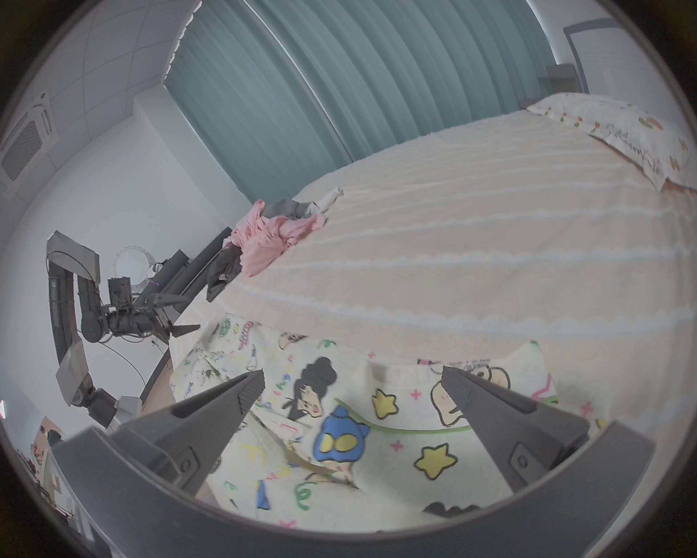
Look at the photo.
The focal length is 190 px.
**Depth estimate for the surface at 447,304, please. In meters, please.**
0.162 m

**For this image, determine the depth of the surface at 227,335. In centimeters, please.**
32.6 cm

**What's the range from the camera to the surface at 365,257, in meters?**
0.281 m

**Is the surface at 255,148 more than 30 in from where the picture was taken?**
yes

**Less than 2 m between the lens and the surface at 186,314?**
yes

